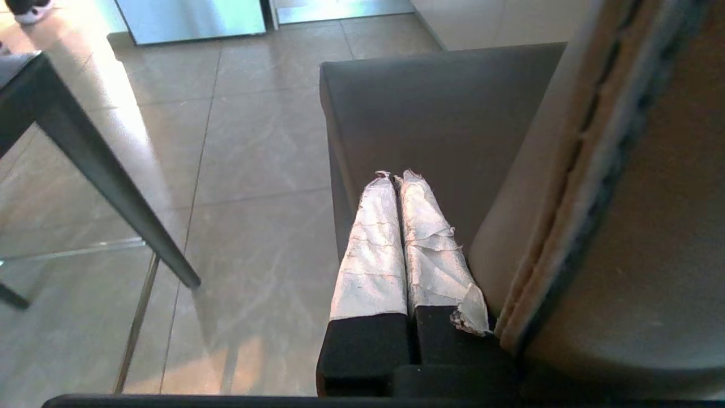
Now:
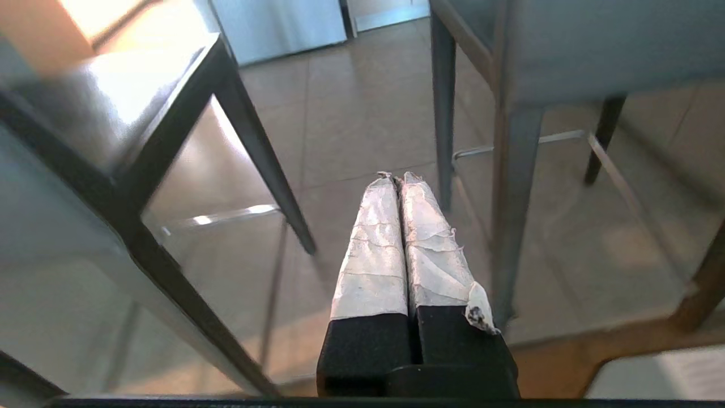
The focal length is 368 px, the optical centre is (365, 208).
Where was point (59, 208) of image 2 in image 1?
out of view
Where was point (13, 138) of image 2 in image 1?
out of view
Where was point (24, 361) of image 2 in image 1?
out of view
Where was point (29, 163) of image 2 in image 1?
out of view
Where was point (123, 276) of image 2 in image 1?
out of view
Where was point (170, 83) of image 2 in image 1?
out of view
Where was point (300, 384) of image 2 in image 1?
out of view
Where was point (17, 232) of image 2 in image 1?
out of view
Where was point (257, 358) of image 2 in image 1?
out of view
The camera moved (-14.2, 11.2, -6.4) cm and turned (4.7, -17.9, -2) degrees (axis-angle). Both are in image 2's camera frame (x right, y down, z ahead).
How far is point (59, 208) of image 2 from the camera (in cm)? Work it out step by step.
In image 1: out of view, so can't triangulate
Estimated depth ~ 27.9 cm
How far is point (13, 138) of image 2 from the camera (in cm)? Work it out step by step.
In image 1: out of view, so can't triangulate
Estimated depth ~ 23.9 cm
